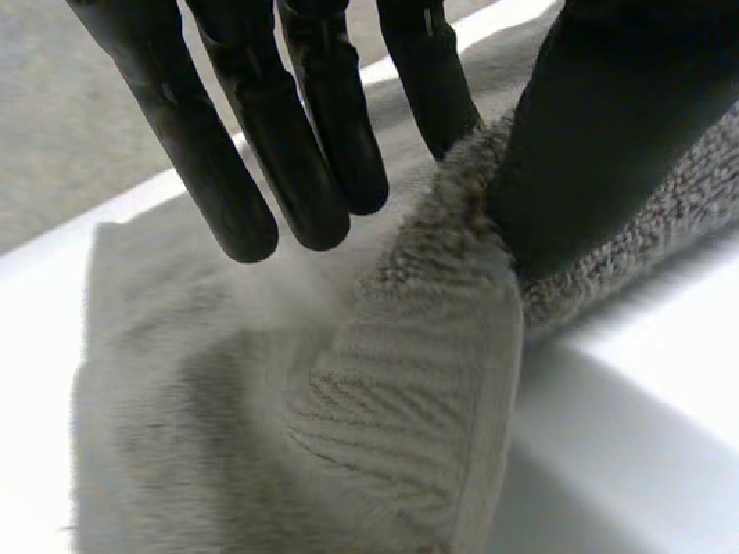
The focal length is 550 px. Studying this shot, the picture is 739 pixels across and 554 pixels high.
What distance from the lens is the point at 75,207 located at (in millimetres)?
601

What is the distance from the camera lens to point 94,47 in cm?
56.5

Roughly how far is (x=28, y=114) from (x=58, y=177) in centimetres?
6.7

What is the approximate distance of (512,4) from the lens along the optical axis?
71.6 cm

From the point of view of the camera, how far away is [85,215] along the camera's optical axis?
599 millimetres

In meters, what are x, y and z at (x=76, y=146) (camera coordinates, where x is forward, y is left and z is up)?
(0.585, 0.308, 0.139)

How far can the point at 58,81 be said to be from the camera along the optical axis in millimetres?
561

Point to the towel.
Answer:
(412, 396)

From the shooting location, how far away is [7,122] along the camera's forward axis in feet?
1.816

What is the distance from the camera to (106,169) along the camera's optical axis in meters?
0.603

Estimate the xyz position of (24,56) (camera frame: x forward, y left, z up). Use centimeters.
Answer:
(54.3, 33.8, 21.7)

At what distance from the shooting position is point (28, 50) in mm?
543
